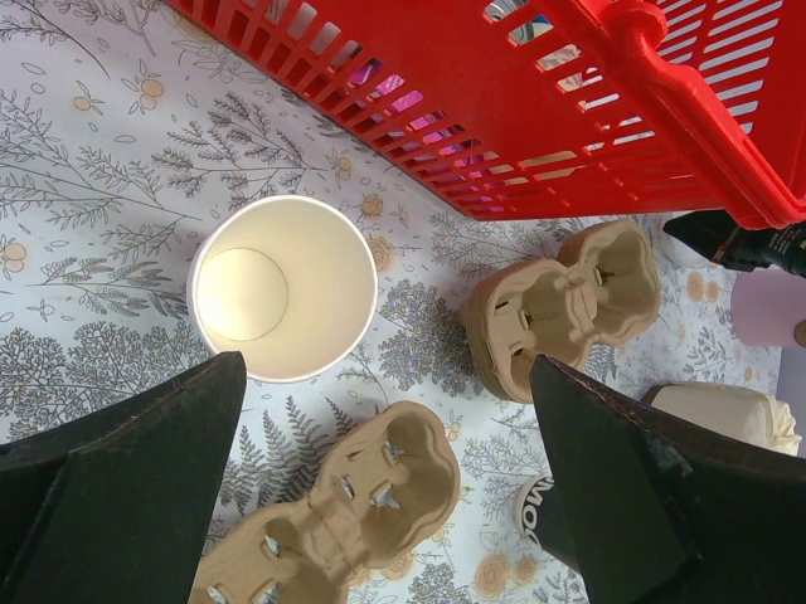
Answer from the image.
Measured from the fingertips, the brown pulp cup carrier at (577, 301) is 306 mm away.
